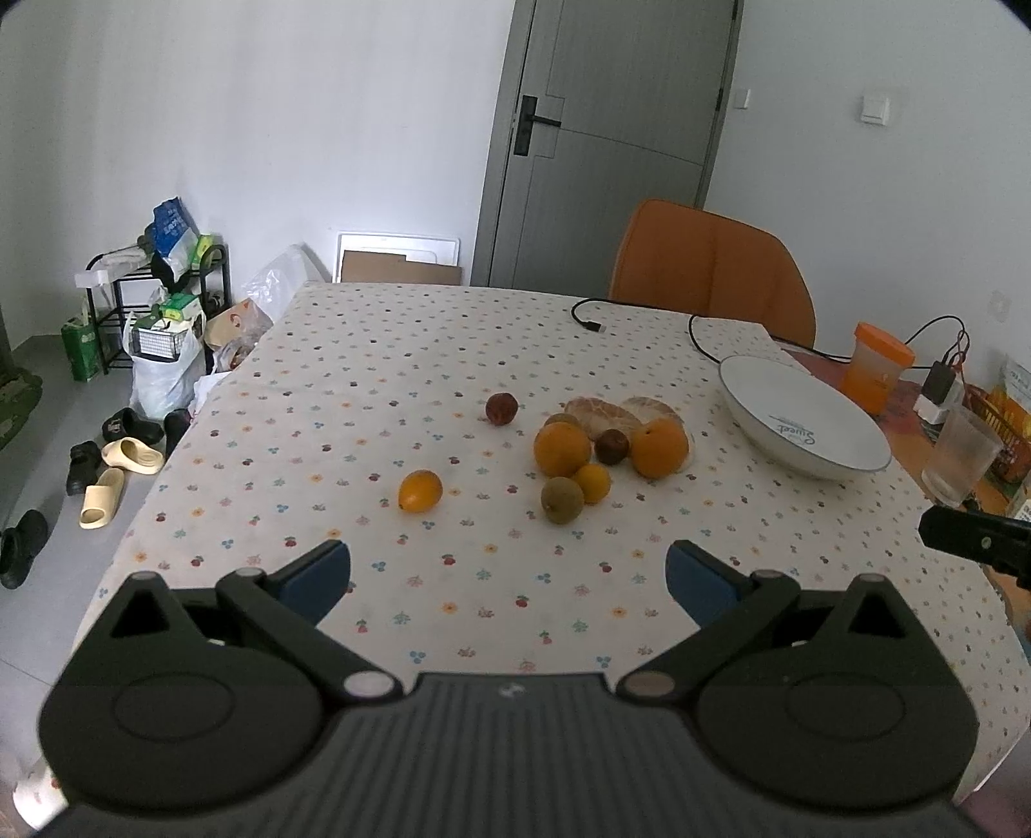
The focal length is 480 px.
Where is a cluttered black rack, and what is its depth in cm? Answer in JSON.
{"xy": [155, 283], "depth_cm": 142.6}
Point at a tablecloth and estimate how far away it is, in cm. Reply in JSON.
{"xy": [451, 361], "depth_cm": 43.0}
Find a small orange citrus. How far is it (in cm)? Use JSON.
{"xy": [419, 491], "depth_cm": 26.6}
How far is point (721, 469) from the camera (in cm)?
35.5
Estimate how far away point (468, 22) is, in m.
1.191
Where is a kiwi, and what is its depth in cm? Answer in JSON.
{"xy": [561, 499], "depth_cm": 27.6}
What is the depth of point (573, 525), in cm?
28.5
